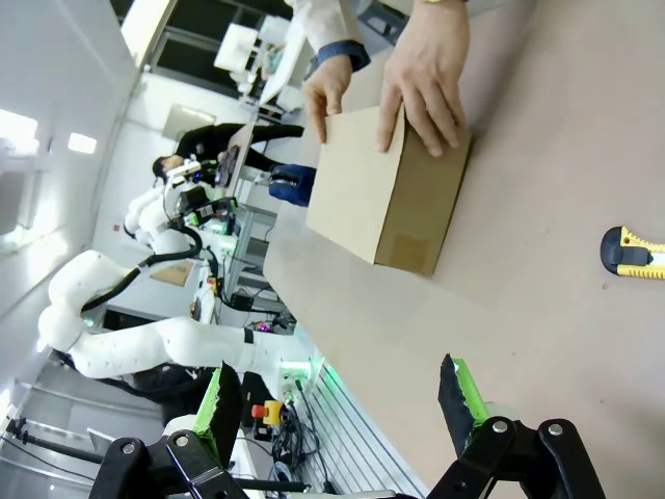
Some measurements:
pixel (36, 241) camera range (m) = 2.86
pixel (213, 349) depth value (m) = 0.84
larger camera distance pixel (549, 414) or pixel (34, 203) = pixel (34, 203)
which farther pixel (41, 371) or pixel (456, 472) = pixel (41, 371)
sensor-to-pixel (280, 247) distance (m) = 1.04
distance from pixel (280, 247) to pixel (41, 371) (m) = 3.70
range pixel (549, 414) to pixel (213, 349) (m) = 0.74
